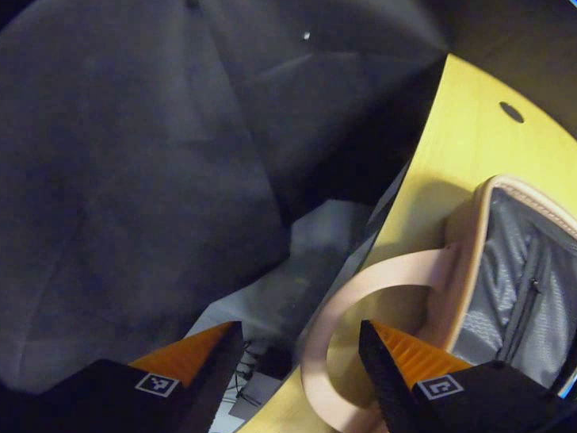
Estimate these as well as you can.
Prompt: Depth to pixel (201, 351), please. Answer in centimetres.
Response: 9.9cm

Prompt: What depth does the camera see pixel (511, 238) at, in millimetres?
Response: 130mm

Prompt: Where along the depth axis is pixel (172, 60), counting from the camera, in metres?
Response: 0.222m

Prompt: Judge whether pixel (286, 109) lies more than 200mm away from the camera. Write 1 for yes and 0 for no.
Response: 1

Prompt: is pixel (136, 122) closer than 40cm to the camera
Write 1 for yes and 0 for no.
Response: 1

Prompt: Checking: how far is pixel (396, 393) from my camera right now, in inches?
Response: 2.6in

